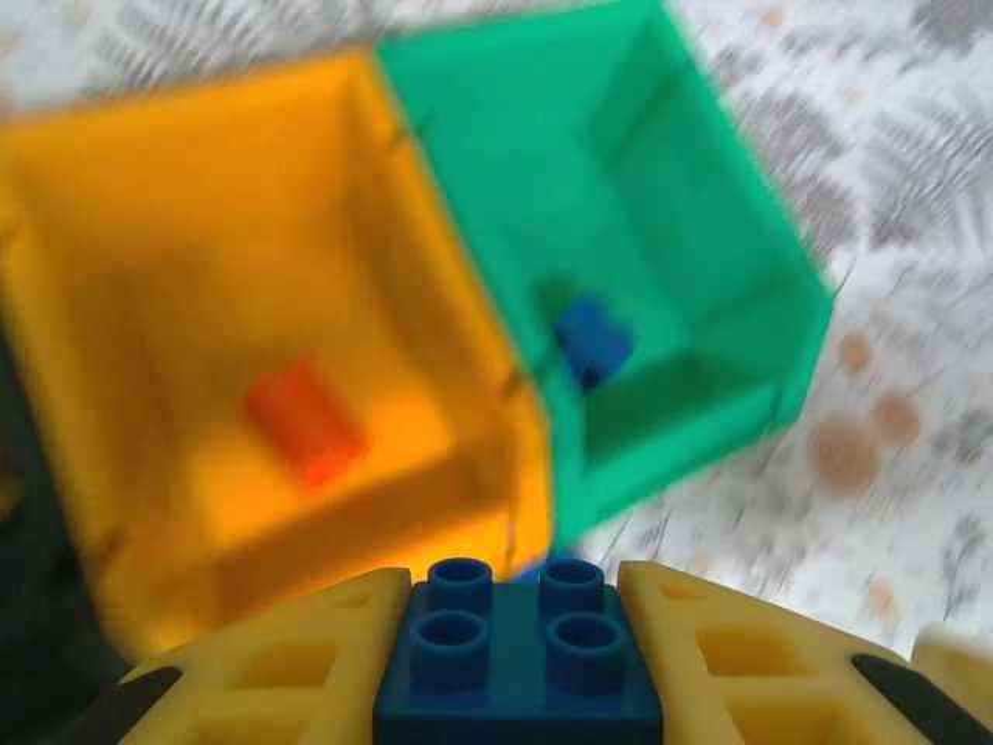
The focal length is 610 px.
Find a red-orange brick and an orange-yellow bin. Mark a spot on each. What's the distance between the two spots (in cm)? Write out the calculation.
Red-orange brick: pixel (307, 422), depth ~ 21.1 cm
Orange-yellow bin: pixel (140, 218), depth ~ 21.2 cm
Difference across the image ~ 9.4 cm
Depth difference = 21.2 - 21.1 = 0.1 cm
Distance = sqrt(difference across the image**2 + depth difference**2) = sqrt(9.4**2 + 0.1**2) = 9.4 cm
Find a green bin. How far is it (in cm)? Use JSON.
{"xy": [698, 171], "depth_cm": 24.0}
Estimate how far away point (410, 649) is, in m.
0.070
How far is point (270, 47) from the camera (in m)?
0.278
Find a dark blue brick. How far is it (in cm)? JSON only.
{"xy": [518, 671], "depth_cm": 7.2}
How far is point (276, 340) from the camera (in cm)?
24.3
